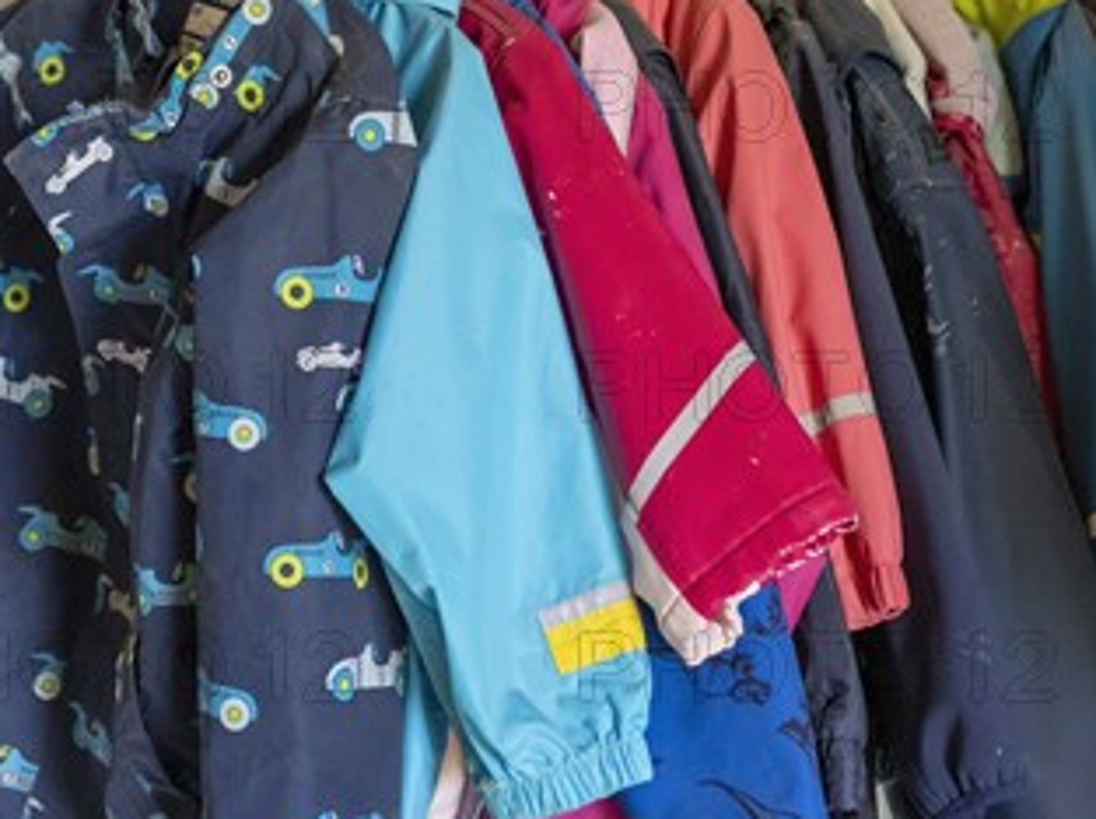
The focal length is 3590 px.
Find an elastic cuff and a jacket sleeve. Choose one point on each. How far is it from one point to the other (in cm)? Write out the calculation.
Elastic cuff: at (569, 782), depth ≈ 154.8 cm
Jacket sleeve: at (495, 477), depth ≈ 154.6 cm
Offset in the image plane ≈ 13.5 cm
Depth offset = 154.8 - 154.6 = 0.2 cm
Straight-line distance = √(offset in the image plane² + depth offset²) = √(13.5² + 0.2²) = 13.5 cm
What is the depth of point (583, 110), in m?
1.600
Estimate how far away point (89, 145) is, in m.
1.593
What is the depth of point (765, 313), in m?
1.637
